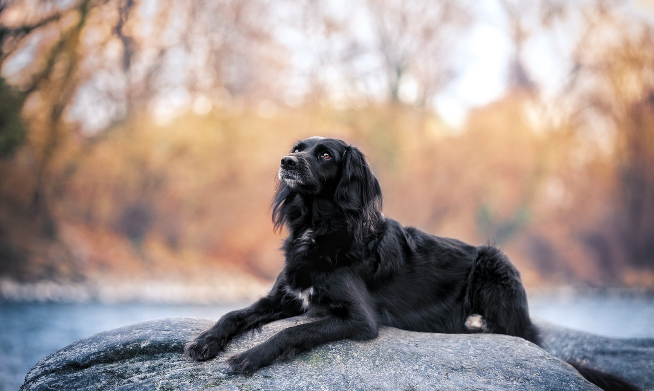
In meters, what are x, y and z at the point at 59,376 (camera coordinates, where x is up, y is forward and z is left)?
(-1.20, 3.09, 1.78)

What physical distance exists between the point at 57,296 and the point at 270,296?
1115cm

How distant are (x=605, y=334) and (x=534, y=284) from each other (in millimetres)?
9454

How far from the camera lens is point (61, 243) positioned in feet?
49.5

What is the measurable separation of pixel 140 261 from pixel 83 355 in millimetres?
14412

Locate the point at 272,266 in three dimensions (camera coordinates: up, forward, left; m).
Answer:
(-2.73, 17.78, 2.08)

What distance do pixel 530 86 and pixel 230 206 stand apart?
50.3ft

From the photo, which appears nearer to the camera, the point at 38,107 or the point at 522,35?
the point at 38,107

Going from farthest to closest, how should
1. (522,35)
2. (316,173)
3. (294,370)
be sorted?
(522,35), (316,173), (294,370)

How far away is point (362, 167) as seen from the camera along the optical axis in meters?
3.67

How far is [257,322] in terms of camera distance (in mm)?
3459

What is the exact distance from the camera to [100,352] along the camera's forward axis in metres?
3.23

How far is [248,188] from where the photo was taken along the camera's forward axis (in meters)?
20.3

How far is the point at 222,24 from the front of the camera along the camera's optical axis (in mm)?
19859

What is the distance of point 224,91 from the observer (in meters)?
20.3

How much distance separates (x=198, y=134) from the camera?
19.7m

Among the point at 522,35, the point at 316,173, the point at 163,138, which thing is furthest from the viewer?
the point at 522,35

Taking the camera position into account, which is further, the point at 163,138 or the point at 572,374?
the point at 163,138

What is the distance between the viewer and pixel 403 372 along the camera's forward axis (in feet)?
9.70

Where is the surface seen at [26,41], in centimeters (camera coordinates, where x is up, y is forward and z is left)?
(430, 1295, 836)

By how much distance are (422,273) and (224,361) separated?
168cm

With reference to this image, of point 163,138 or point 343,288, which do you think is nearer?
point 343,288

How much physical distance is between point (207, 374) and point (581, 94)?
76.5 ft
